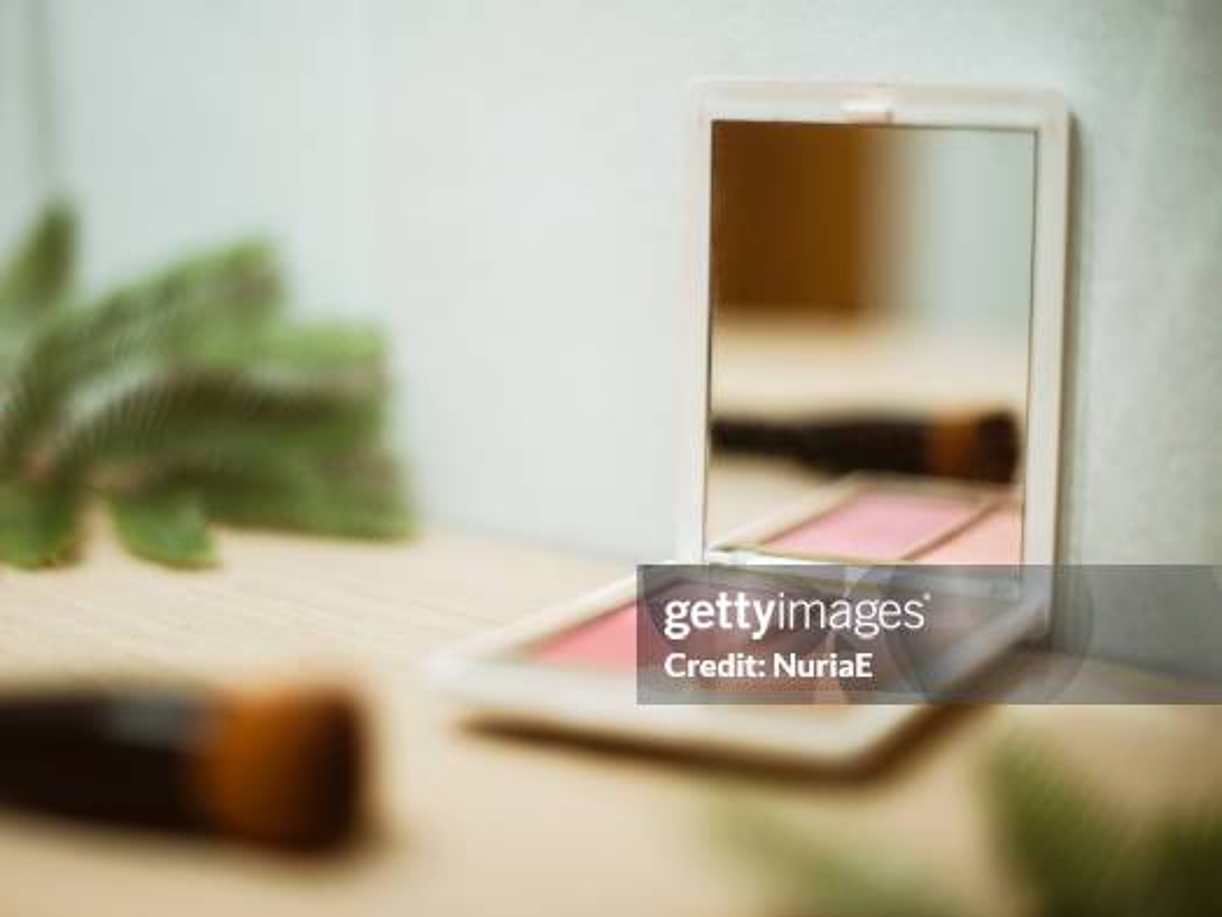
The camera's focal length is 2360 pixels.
**Question:** Please report the distance between the lens and the makeup palette at (836, 407). Use a full sentence.
**Answer:** In camera coordinates, the makeup palette at (836, 407) has a depth of 0.429 m.

**Question:** Quick check: how far is the white plastic frame at (917, 117) from the makeup palette at (836, 407)? Use a full sentence.
**Answer:** The vector from the white plastic frame at (917, 117) to the makeup palette at (836, 407) has a length of 0.056 m.

**Question:** between the white plastic frame and the spot at pixel (350, 460) which is further from camera
Use a full sentence.
**Answer:** As for the white plastic frame and the spot at pixel (350, 460), the farther away is the spot at pixel (350, 460).

**Question:** Depth reading at the mirror surface at (871, 341)? Use a full sentence.
**Answer:** The distance from the camera to the mirror surface at (871, 341) is 0.419 m.

**Question:** What's the range from the camera to the spot at pixel (782, 771)? Use a full sentence.
**Answer:** The camera is separated from the spot at pixel (782, 771) by 0.360 m.

